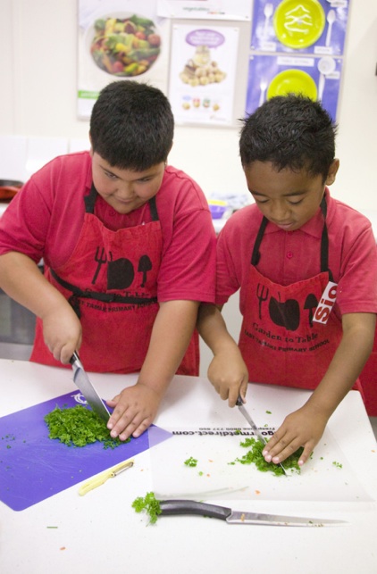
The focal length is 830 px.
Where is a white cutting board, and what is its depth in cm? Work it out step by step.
Pixel: (230, 449)
Edges: (151, 435), (355, 474)
Size in pixels = sqrt((355 - 151)**2 + (474 - 435)**2) = 208 px
Actual size ~ 30.1 cm
Depth = focal length * actual size / size in pixels = 830 * 30.1 / 208 = 120.1 cm
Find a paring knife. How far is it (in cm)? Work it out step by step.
Pixel: (239, 516)
Edges: (161, 505), (347, 523)
Size in pixels = sqrt((347 - 161)**2 + (523 - 505)**2) = 187 px
Actual size ~ 24.1 cm
Depth = focal length * actual size / size in pixels = 830 * 24.1 / 187 = 107.0 cm
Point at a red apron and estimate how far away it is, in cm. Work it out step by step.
Pixel: (289, 326)
Edges: (287, 385), (324, 199)
Size in pixels = sqrt((324 - 287)**2 + (385 - 199)**2) = 190 px
Actual size ~ 33.4 cm
Depth = focal length * actual size / size in pixels = 830 * 33.4 / 190 = 145.9 cm
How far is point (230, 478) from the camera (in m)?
1.155
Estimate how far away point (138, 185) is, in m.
1.282
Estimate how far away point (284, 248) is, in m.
1.411
